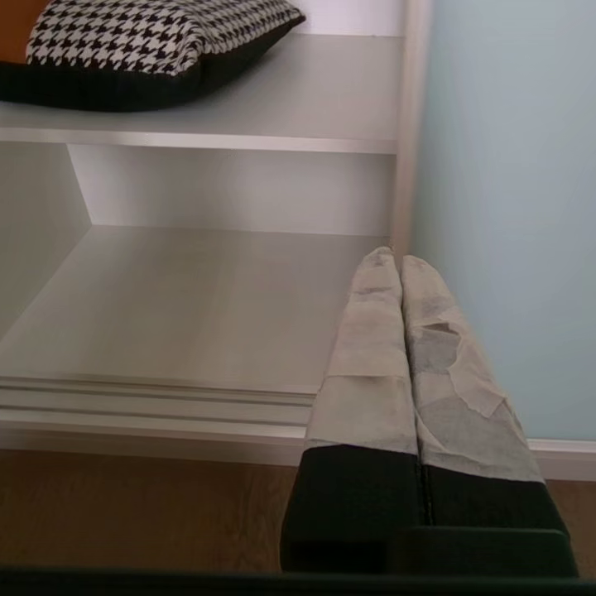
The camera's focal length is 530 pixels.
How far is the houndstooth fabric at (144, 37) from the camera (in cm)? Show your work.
Real span ≈ 26.5 cm
Edges: (30, 37), (257, 37)
Apparent span = 257 - 30 = 227 px
Depth = focal length × real span / apparent span = 530 × 26.5 / 227 = 61.9 cm
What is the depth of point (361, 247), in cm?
114.4
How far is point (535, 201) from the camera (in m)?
0.545
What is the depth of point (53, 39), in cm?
59.6
